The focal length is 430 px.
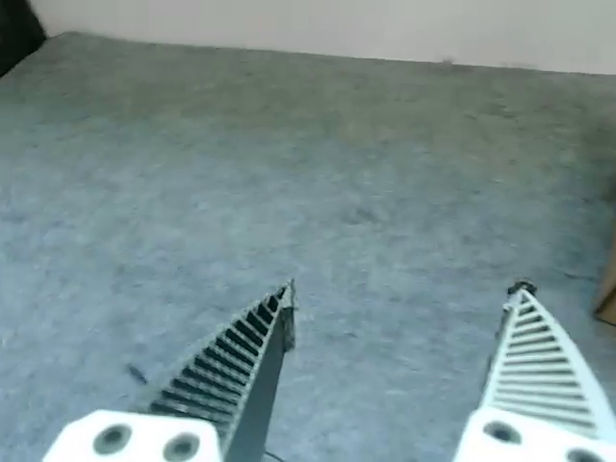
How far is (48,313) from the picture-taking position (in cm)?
28.2

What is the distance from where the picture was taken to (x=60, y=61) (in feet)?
1.58

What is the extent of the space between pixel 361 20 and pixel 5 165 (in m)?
0.34

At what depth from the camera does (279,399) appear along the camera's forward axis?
9.19 inches

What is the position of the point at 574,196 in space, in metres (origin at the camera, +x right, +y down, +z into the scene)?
(0.182, -0.024, 0.299)

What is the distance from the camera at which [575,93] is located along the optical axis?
366 mm

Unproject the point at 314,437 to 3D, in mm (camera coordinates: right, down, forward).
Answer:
(3, 104, 220)

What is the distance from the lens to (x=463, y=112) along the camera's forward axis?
365mm

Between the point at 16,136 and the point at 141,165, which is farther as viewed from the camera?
the point at 16,136

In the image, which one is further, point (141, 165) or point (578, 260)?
point (141, 165)

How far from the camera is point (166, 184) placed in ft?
1.13

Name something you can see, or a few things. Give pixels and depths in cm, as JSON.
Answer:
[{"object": "box", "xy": [608, 289], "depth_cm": 23.1}]

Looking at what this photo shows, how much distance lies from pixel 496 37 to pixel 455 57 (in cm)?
3.7

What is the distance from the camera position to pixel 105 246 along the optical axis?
0.31 m

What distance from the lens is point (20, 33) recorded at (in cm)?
49.1

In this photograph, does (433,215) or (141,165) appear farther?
(141,165)

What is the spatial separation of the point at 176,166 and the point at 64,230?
3.78 inches

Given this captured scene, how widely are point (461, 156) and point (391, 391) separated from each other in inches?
7.45
